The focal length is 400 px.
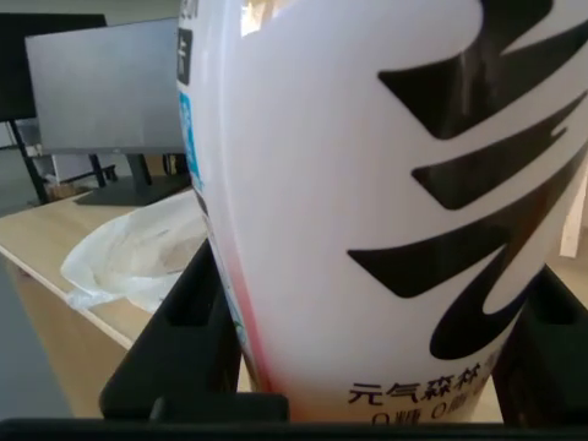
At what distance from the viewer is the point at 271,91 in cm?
4.9

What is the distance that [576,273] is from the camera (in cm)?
44.5

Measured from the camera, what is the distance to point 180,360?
0.074m

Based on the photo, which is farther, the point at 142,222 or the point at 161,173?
the point at 161,173

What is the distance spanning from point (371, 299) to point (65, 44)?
4.157 feet

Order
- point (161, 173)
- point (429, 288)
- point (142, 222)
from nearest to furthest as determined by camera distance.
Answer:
point (429, 288) < point (142, 222) < point (161, 173)

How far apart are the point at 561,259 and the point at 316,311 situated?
528mm

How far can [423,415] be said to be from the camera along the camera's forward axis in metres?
0.076

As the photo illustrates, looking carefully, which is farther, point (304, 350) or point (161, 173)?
point (161, 173)

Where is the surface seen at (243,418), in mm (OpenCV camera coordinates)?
(-8, 30, 61)

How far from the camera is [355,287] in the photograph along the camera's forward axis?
5.9 centimetres

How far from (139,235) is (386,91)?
0.607 meters

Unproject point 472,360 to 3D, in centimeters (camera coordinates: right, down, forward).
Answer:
(3.2, 2.6, 7.0)

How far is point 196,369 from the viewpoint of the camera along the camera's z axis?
72 mm

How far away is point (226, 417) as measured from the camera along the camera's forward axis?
2.43 inches

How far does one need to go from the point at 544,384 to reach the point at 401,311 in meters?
0.033

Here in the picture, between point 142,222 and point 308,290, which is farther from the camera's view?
point 142,222

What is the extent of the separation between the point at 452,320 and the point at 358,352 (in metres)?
0.016

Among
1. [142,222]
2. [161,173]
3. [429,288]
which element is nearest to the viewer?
[429,288]

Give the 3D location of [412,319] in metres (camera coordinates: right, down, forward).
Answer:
(0.019, 0.016, 0.062)

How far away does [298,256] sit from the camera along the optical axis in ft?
0.193

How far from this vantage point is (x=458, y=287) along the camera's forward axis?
60mm

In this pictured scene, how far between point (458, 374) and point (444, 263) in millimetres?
27
